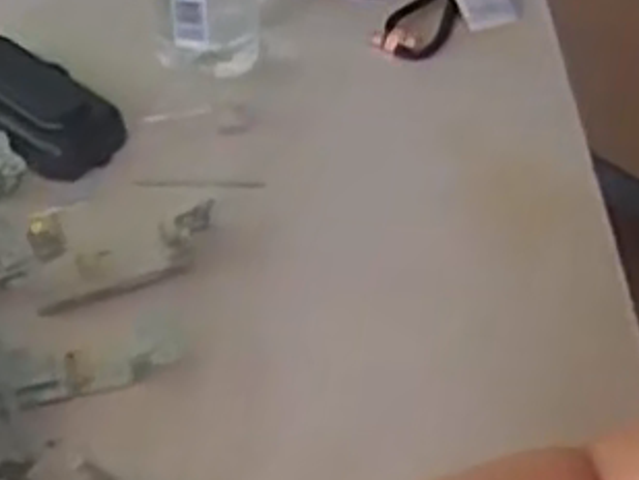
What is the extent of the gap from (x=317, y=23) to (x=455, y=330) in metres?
0.226

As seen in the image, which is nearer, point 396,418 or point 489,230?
point 396,418

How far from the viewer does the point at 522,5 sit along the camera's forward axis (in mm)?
748

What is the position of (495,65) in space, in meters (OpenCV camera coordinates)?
(0.097, -0.096, 0.705)

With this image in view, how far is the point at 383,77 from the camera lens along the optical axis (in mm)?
699

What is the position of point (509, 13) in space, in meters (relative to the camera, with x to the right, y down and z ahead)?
(0.110, -0.131, 0.739)

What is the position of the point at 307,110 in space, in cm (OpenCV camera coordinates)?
(-0.7, -6.9, 68.9)

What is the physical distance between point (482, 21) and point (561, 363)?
0.237m

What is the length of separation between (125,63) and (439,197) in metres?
0.197

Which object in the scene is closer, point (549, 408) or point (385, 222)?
point (549, 408)

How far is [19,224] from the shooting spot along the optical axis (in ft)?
2.039

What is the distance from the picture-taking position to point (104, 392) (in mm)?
548

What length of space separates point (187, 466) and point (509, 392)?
0.477 ft

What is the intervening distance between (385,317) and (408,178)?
3.43 inches

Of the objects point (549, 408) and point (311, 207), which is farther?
point (311, 207)

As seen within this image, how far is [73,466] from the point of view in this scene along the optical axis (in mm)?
502

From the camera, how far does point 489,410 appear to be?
1.872 ft

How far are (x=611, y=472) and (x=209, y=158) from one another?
0.991 feet

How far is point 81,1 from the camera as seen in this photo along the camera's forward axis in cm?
74.1

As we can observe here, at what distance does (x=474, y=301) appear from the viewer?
0.605 meters

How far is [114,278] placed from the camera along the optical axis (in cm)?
58.2
